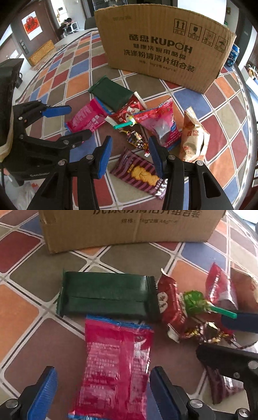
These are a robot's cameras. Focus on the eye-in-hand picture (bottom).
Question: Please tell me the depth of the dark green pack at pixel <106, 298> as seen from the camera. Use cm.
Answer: 15.1 centimeters.

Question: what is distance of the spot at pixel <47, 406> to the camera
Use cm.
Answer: 8.4 centimeters.

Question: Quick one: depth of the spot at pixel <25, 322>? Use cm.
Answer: 13.7 centimeters.

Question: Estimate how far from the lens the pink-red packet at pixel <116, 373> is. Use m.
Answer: 0.115 meters.

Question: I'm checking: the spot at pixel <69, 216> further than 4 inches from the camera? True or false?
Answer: True.

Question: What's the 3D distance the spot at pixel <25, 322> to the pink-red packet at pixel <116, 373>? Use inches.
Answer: 3.6 inches.

